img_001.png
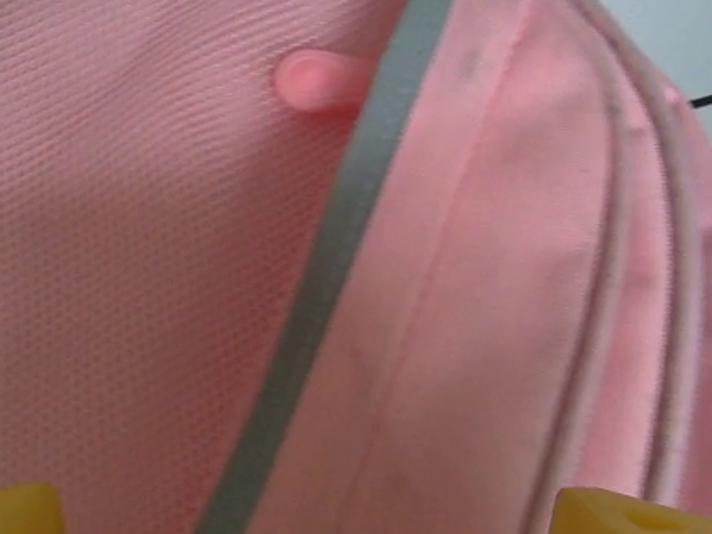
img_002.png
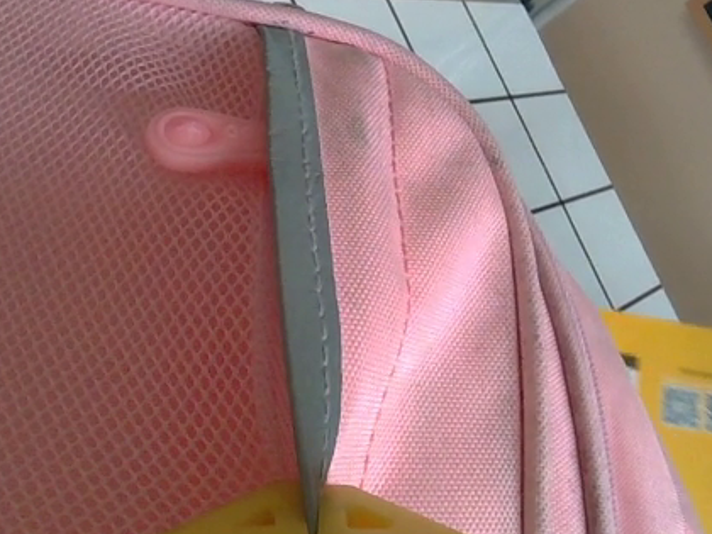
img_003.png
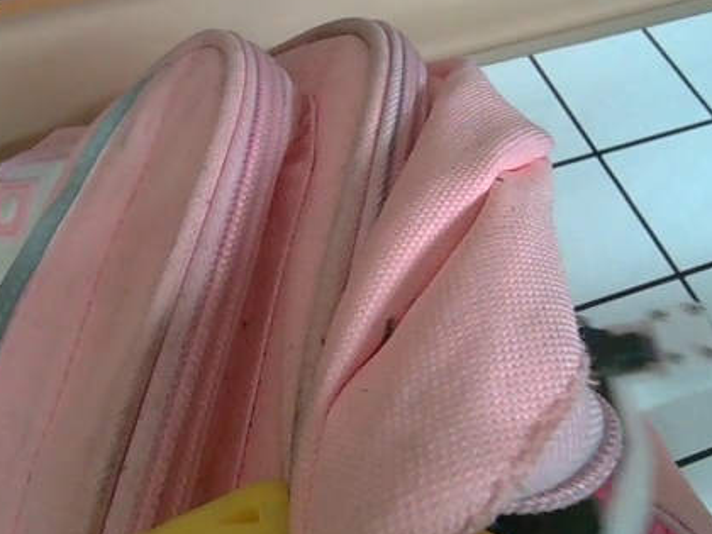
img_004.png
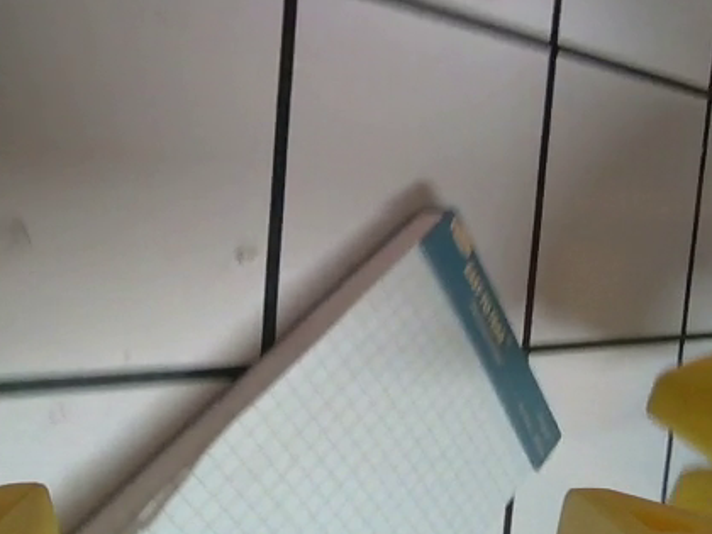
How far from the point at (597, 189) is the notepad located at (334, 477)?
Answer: 14.1 centimeters.
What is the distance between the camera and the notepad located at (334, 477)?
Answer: 17.6 centimeters.
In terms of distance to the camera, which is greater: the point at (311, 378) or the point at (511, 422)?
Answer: The point at (511, 422).
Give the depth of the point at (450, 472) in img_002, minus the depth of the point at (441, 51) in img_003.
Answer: -38.1 centimeters.
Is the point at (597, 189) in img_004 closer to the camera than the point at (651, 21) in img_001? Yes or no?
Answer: Yes.
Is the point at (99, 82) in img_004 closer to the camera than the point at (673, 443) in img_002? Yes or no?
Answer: Yes.
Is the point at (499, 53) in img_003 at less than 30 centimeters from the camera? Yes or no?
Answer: No.
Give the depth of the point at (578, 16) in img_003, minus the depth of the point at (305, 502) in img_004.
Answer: 36.7 centimeters.
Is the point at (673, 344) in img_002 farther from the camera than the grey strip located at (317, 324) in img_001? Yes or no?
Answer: Yes.
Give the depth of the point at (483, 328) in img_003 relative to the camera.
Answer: 7.0 centimeters.
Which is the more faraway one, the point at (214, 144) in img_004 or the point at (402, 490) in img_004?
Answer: The point at (402, 490) in img_004.
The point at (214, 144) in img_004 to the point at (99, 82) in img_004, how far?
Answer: 2.9 centimeters.
